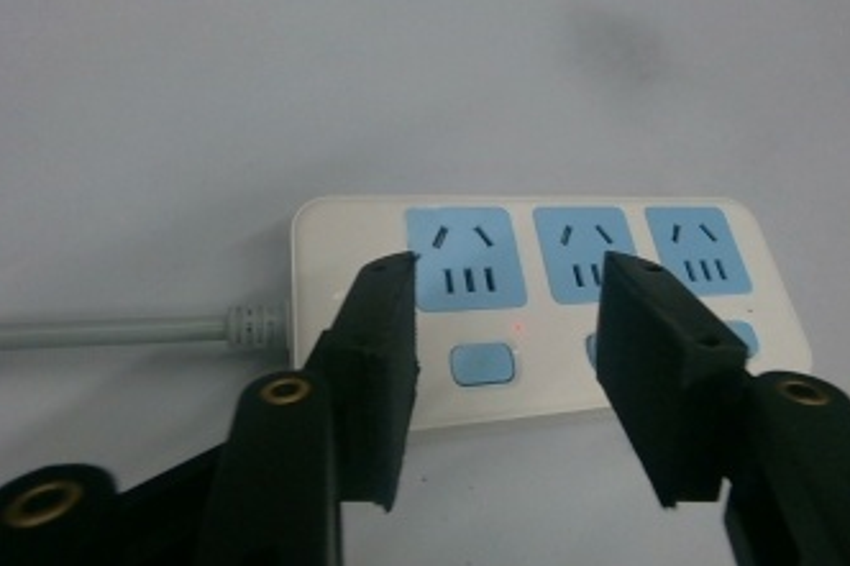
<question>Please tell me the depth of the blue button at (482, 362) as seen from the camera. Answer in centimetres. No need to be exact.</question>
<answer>About 16 centimetres.</answer>
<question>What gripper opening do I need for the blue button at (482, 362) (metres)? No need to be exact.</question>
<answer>About 0.01 metres.</answer>
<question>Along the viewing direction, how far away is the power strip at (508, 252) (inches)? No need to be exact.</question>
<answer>About 7 inches.</answer>
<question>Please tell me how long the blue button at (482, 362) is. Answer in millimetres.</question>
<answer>About 18 millimetres.</answer>
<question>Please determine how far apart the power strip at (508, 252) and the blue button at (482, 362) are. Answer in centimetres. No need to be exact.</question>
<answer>About 4 centimetres.</answer>
